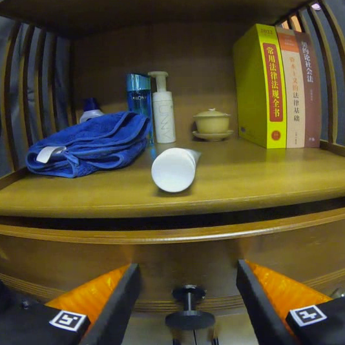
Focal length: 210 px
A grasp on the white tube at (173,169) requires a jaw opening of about 0.040 m.
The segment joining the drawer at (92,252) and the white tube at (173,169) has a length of 0.105 m.
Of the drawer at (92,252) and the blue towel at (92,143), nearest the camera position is the drawer.
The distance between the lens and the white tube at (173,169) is 0.186 m.
